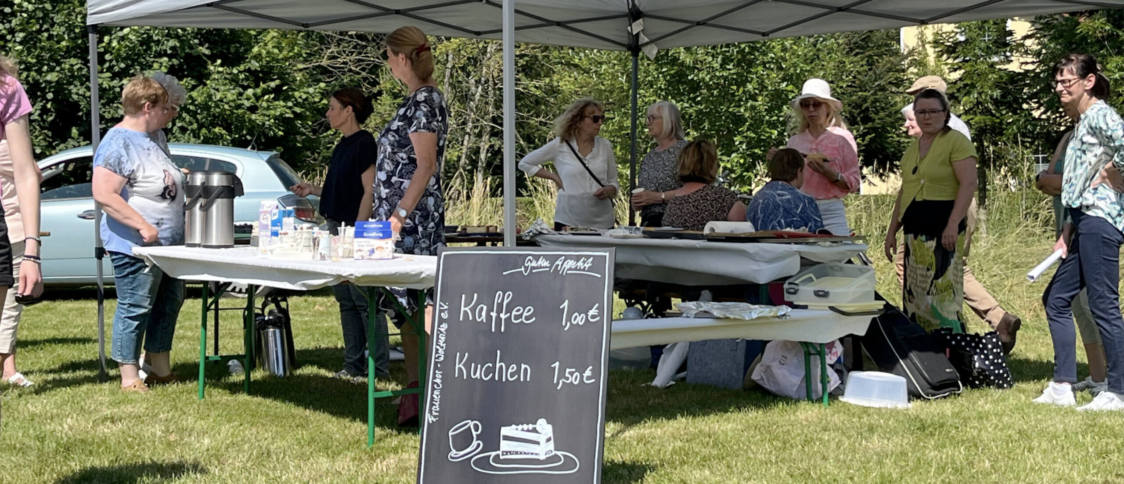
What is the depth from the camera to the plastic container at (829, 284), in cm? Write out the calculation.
Edges: (783, 284), (875, 284)
Real span across the line of sight ≈ 40.2 cm
Span in the image = 875 − 783 = 92 px
Focal length ≈ 1100 px
Depth = focal length × real span ÷ span in the image = 1100 × 40.2 ÷ 92 = 480.7 cm
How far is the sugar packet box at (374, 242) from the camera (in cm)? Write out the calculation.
Edges: (353, 242), (393, 242)
Real span across the line of sight ≈ 14.9 cm
Span in the image = 393 − 353 = 40 px
Depth = focal length × real span ÷ span in the image = 1100 × 14.9 ÷ 40 = 409.8 cm
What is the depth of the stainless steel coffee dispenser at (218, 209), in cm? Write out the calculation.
Edges: (225, 171), (214, 248)
Real span across the line of sight ≈ 35.0 cm
Span in the image = √((225 − 214)² + (248 − 171)²) = 78 px
Depth = focal length × real span ÷ span in the image = 1100 × 35.0 ÷ 78 = 493.6 cm
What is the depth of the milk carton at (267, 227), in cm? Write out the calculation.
Edges: (269, 199), (265, 254)
Real span across the line of sight ≈ 22.3 cm
Span in the image = √((269 − 265)² + (254 − 199)²) = 55 px
Depth = focal length × real span ÷ span in the image = 1100 × 22.3 ÷ 55 = 446.0 cm
